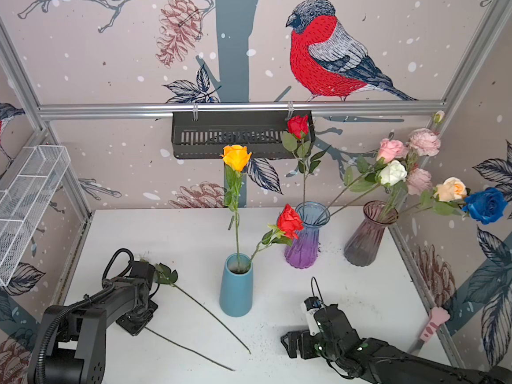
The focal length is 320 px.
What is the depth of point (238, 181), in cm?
77.6
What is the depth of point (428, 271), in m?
1.062
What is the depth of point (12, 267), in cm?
70.1
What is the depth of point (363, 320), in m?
0.953
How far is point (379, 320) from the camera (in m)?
0.950
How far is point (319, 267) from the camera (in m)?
1.078
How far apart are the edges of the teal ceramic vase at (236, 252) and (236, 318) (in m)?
0.225
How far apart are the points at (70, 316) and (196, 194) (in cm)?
80.5
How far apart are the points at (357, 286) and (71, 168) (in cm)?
106.1
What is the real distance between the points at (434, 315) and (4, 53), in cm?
136.9
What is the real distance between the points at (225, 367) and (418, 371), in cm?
46.9
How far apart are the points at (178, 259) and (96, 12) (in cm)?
72.4
